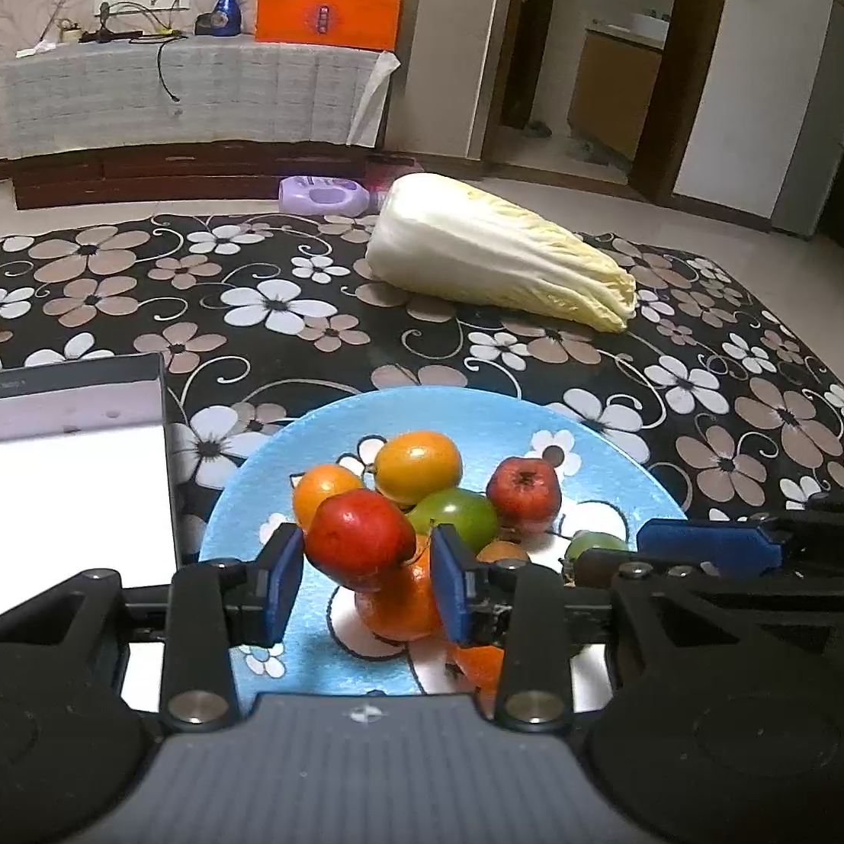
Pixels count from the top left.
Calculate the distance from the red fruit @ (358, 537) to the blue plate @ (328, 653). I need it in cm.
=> 7.5
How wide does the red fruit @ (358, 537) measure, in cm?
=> 2.7
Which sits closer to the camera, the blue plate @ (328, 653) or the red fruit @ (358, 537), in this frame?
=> red fruit
